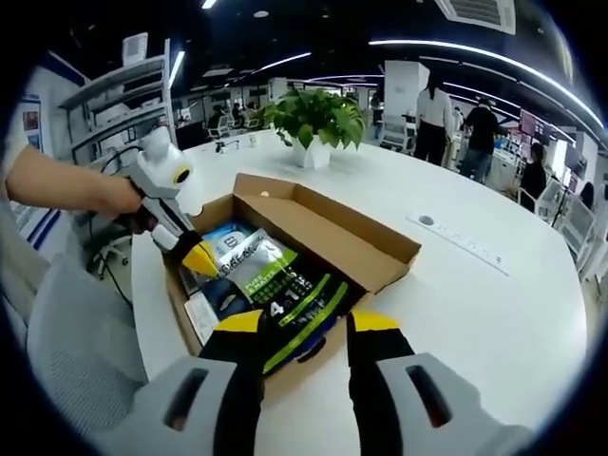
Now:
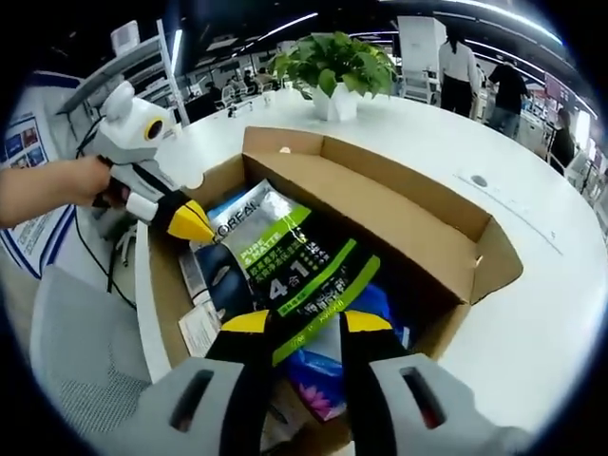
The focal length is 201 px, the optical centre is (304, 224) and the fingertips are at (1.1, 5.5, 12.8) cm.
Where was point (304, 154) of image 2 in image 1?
[279, 198]
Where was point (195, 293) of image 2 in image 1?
[191, 292]
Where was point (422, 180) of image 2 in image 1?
[368, 221]
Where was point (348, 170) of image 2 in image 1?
[312, 213]
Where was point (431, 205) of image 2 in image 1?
[375, 240]
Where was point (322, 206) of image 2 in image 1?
[293, 242]
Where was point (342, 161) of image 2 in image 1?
[309, 205]
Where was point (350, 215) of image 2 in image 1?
[313, 249]
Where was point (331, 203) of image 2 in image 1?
[299, 239]
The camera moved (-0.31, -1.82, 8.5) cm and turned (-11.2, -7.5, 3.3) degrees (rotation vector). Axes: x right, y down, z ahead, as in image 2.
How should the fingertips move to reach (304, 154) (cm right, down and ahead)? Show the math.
Match in image 1: (279, 198)
Lens distortion: small
Corrected for the turn = (279, 198) rotated by (11.2, 7.5, -3.3) degrees = (302, 158)
Parallax in y = 158 − 154 = 4 px, too small to triangulate
Depth by eye ≈ 32.7 cm
Right of the camera ≈ 0.0 cm
Down from the camera ≈ -12.0 cm
Offset = (right, down, depth) − fingertips = (0.0, -12.0, 32.7) − (1.1, 5.5, 12.8) = (-1.1, -17.5, 19.9) cm
If I closed now, would that point be between the fingertips? no
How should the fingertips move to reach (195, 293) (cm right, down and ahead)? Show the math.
Match in image 1: (191, 292)
Lens distortion: too large to triangulate
Depth by eye ≈ 17.8 cm
Right of the camera ≈ -11.4 cm
Down from the camera ≈ 7.1 cm
Offset = (right, down, depth) − fingertips = (-11.4, 7.1, 17.8) − (1.1, 5.5, 12.8) = (-12.5, 1.6, 5.0) cm
If I closed now, would that point be between the fingertips? no
